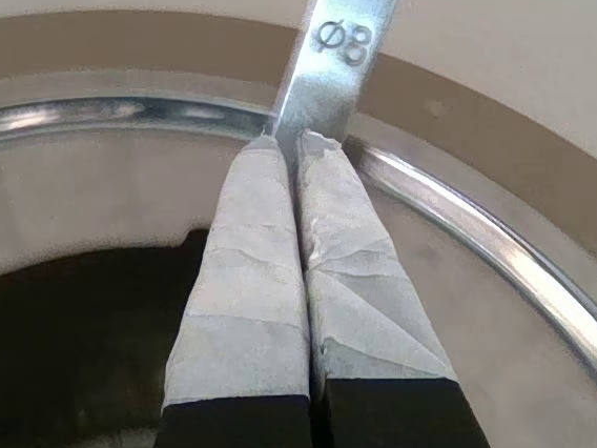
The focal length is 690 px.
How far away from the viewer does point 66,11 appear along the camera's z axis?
20.9 centimetres

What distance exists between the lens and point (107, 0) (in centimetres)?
21.6

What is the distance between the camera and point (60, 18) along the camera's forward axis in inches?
8.06

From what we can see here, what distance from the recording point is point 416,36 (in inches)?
9.46

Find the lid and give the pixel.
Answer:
[26,191]
